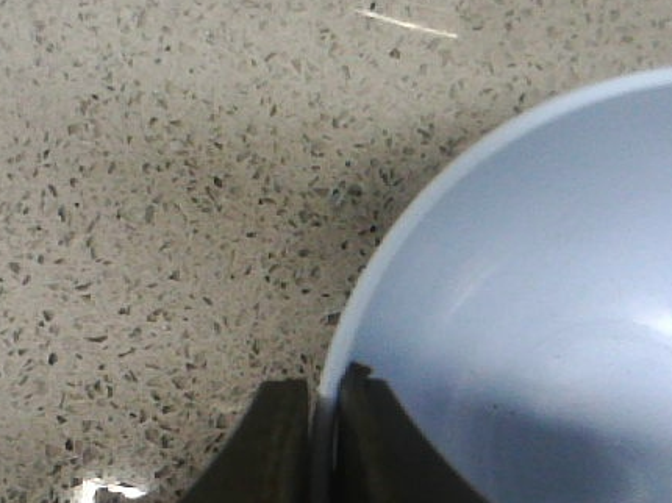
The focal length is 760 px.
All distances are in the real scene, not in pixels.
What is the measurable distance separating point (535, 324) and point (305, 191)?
0.06m

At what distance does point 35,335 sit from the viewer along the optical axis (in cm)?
17.1

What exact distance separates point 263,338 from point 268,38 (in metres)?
0.07

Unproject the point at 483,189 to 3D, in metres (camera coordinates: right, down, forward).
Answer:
(0.027, -0.011, 0.138)

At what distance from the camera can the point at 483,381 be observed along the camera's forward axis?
0.530 feet

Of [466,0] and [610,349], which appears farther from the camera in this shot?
[466,0]

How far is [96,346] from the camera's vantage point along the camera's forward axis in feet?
0.56

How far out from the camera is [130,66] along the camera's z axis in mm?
183

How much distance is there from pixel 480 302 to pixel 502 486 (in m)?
0.04

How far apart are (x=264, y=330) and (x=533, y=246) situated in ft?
0.20

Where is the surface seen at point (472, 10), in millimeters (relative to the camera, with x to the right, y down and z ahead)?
(33, -58, 187)

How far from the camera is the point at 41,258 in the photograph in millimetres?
174

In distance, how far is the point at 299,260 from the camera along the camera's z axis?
175mm

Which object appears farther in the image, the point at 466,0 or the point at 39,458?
the point at 466,0

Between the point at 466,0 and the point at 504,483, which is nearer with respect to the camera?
the point at 504,483

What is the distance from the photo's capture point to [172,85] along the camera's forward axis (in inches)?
7.18

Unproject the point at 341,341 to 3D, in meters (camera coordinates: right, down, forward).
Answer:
(0.001, 0.014, 0.122)

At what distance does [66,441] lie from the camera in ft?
0.55

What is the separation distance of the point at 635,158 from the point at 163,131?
0.10 metres

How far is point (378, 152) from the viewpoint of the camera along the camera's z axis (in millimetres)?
180

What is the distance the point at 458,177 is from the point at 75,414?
0.10 meters
